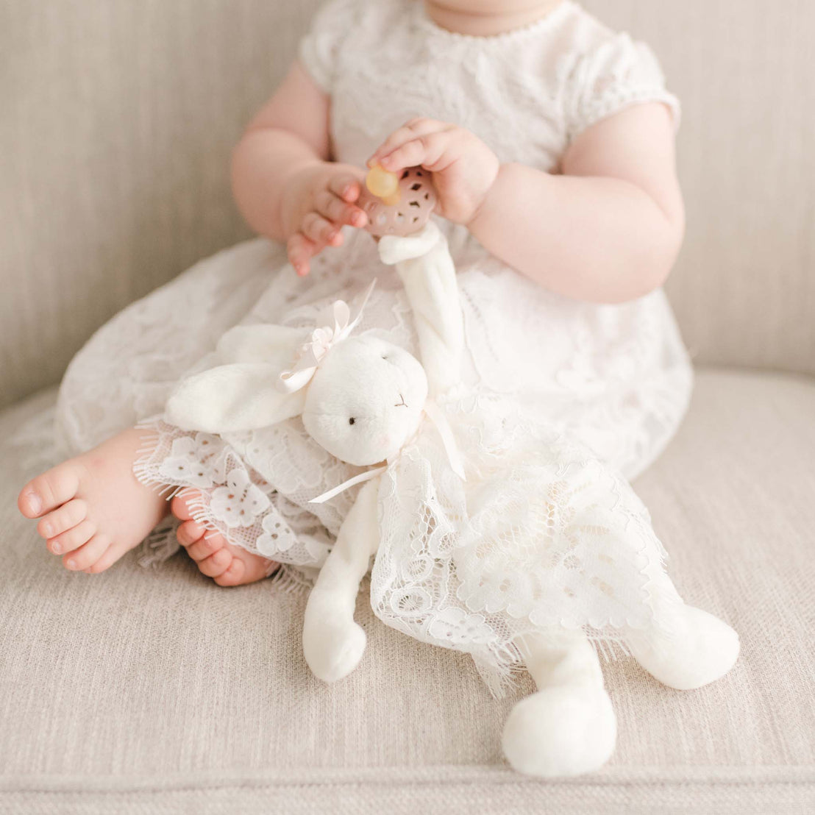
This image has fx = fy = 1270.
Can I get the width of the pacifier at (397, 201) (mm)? About 44 mm
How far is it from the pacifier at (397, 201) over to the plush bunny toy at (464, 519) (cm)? About 19 cm
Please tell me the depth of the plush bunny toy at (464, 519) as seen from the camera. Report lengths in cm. About 68 cm
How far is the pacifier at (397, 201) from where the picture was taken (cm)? About 73 cm
